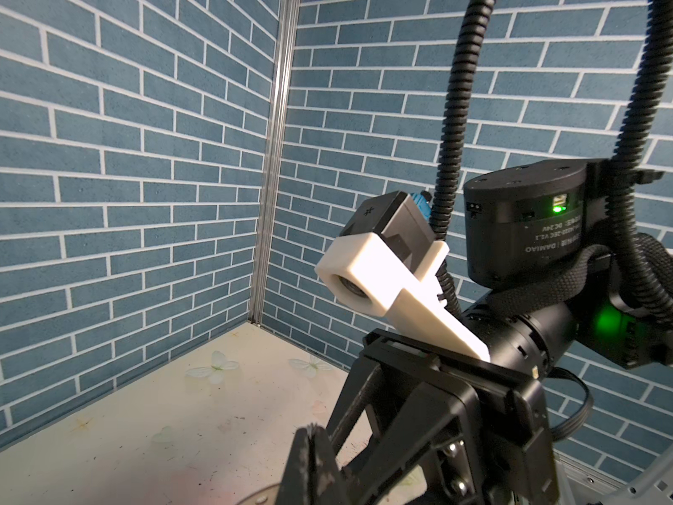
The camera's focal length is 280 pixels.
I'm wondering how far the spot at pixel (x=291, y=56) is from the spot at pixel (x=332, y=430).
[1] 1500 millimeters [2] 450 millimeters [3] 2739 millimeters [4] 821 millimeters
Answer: [4]
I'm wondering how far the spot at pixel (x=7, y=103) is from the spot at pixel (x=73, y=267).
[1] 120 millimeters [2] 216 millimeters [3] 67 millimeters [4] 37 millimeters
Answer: [2]
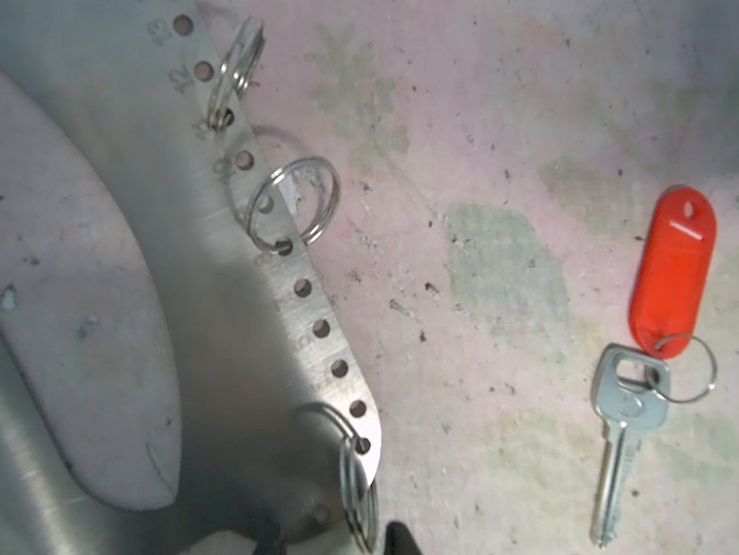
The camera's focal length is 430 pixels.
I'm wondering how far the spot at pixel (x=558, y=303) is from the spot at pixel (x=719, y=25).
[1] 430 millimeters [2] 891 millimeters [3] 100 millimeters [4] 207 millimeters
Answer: [3]
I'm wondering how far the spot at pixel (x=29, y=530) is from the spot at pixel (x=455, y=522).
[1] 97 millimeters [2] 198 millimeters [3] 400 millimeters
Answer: [1]
